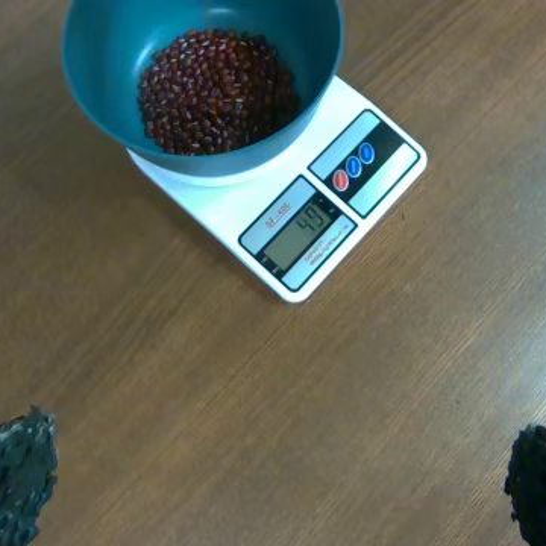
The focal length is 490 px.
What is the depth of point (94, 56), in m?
0.314
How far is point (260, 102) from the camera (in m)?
0.347
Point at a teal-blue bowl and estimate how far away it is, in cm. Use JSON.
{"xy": [116, 29], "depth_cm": 33.1}
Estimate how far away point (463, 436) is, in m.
0.330
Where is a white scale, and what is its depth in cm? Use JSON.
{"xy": [291, 211], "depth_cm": 35.0}
